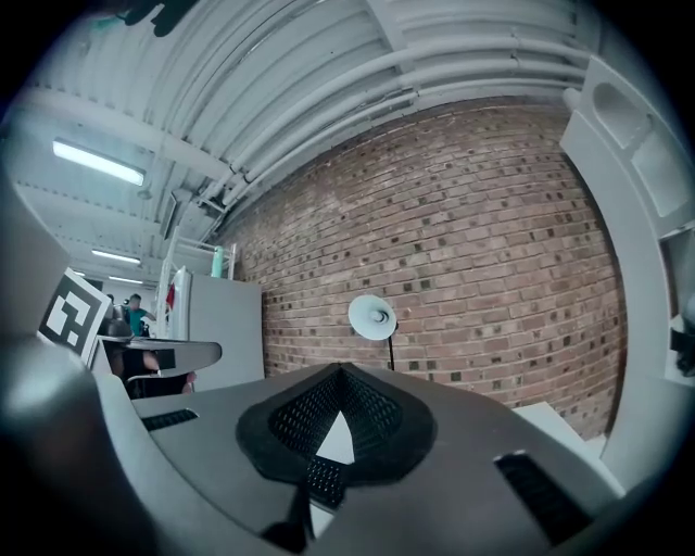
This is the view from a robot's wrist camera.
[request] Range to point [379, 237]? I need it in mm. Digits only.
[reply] 819
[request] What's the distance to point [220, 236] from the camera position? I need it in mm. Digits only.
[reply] 1859
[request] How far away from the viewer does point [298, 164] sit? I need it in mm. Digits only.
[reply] 1251
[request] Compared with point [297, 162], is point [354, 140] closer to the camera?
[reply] yes
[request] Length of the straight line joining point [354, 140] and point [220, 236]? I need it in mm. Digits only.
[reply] 2011
